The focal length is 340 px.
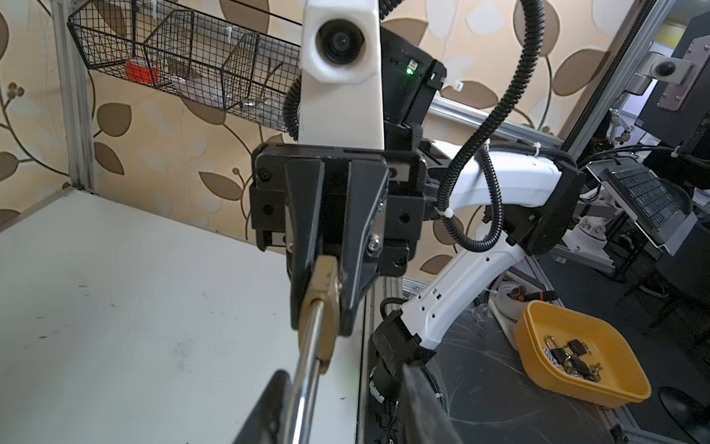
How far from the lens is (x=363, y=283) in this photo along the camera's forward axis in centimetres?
15.3

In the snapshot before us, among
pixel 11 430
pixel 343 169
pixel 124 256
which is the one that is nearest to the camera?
pixel 343 169

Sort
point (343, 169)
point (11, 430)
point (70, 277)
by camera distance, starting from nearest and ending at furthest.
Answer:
point (343, 169) → point (11, 430) → point (70, 277)

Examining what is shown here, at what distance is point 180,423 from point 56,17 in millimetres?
724

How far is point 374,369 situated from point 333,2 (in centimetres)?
55.6

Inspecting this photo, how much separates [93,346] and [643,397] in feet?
3.17

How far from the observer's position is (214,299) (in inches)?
25.20

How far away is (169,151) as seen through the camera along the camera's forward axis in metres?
0.77

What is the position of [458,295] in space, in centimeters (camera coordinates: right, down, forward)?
(14.9, 9.7, 49.2)

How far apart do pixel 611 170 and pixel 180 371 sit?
81.3cm

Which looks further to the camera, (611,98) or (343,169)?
(611,98)

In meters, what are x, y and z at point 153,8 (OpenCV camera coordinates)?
(-0.377, -0.375, 0.592)

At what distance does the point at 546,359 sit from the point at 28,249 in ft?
3.23

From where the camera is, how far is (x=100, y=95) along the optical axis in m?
0.72

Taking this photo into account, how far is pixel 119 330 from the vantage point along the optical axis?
1.768 feet

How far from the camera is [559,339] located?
0.79m

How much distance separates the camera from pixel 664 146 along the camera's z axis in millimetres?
543

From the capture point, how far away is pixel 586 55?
1.994 feet

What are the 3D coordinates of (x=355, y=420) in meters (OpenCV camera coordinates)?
(-0.001, 0.291, 0.548)

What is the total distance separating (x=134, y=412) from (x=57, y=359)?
14.0cm

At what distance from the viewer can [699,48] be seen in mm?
555

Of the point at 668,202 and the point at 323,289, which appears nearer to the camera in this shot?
the point at 323,289

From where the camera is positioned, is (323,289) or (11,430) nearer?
(323,289)
